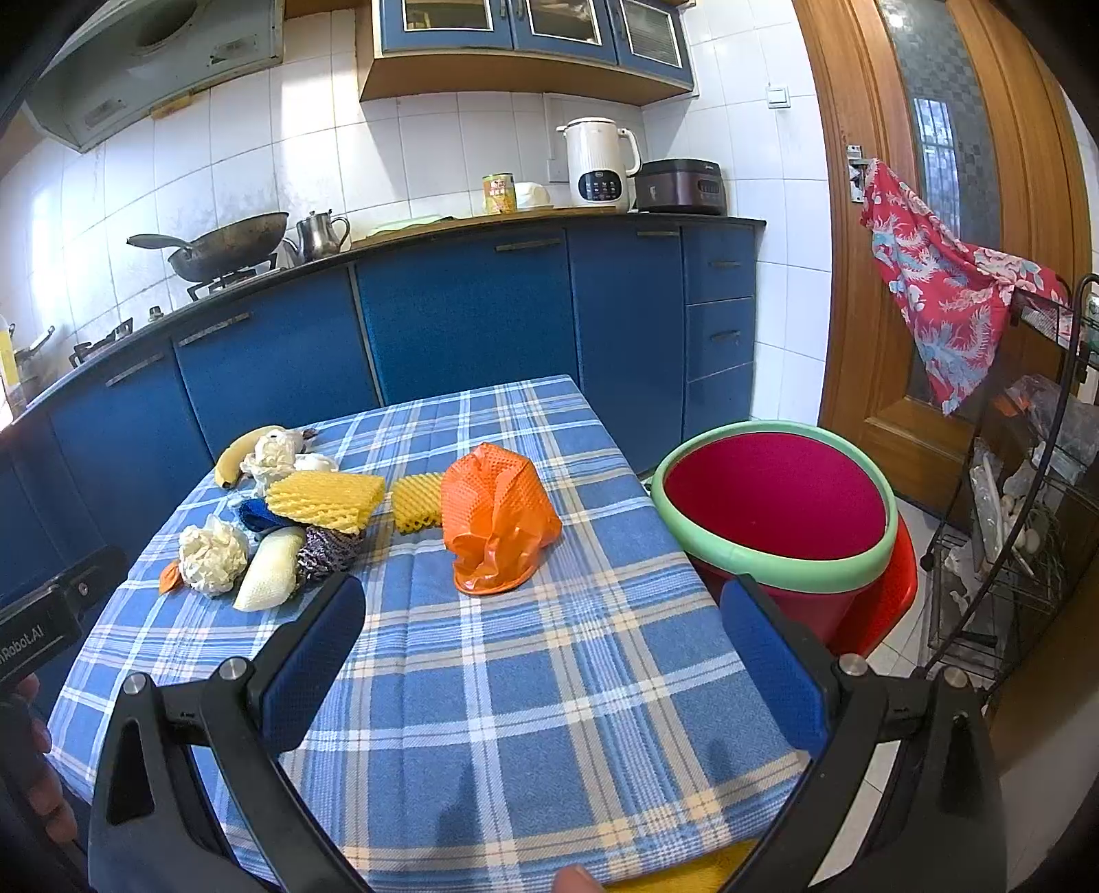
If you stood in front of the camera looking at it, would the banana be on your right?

yes

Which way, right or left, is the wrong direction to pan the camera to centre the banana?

right

